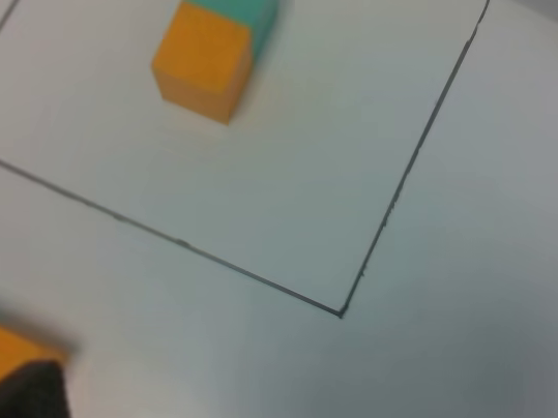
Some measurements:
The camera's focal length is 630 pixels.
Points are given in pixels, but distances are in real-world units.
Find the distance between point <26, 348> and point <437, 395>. ~206 mm
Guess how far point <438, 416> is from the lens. ~320 mm
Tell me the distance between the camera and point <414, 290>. ~340 mm
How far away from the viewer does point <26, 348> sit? ~309 mm
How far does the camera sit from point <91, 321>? ~331 mm
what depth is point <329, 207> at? ~352 mm
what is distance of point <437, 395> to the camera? ~323 mm
